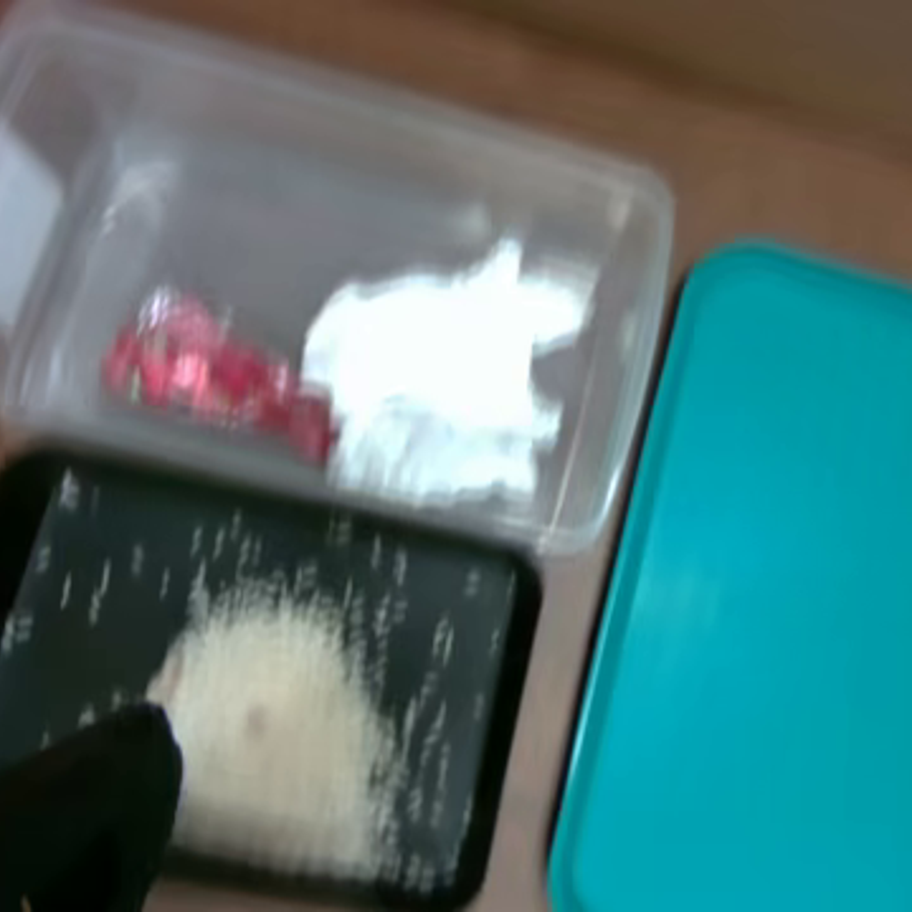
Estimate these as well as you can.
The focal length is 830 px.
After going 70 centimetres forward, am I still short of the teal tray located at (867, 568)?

No

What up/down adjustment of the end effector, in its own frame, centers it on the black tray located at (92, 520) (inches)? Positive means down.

5.7

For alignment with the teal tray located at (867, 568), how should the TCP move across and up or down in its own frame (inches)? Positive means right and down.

[6.9, 8.0]

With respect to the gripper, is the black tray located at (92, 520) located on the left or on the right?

left

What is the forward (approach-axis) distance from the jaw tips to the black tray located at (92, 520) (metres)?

0.296

